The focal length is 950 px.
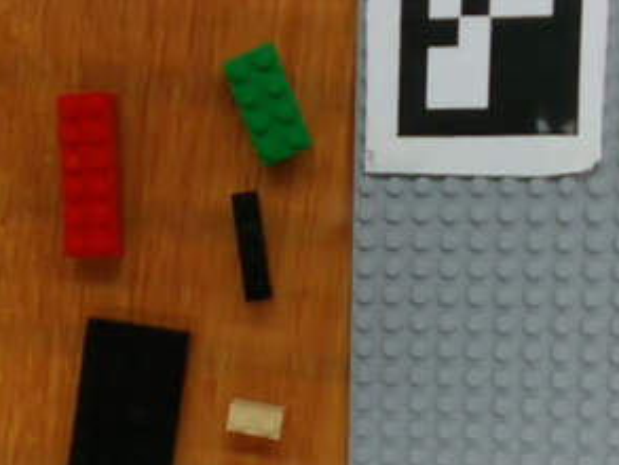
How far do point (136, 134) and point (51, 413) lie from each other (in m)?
0.090

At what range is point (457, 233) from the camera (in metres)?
0.283

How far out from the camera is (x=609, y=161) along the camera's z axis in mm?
282

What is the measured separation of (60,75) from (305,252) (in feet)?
0.300

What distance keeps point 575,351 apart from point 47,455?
16.2cm

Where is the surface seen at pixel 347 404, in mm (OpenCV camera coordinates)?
(12, 52, 286)

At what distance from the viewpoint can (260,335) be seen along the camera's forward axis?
0.940 feet

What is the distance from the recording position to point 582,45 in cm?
28.0

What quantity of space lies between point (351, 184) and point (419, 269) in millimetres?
32

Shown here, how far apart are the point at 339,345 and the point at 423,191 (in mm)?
52

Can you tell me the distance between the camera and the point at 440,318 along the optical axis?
0.283m

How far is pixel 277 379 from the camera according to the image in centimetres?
28.6

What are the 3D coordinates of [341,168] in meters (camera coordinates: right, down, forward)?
(0.009, -0.019, 0.285)

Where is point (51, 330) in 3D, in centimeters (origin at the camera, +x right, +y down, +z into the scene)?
(-8.0, 3.0, 28.8)

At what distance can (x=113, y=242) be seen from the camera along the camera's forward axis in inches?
10.85

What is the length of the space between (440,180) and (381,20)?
0.161ft

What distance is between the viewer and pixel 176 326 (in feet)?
0.942

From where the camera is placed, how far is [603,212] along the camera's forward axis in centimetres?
28.1
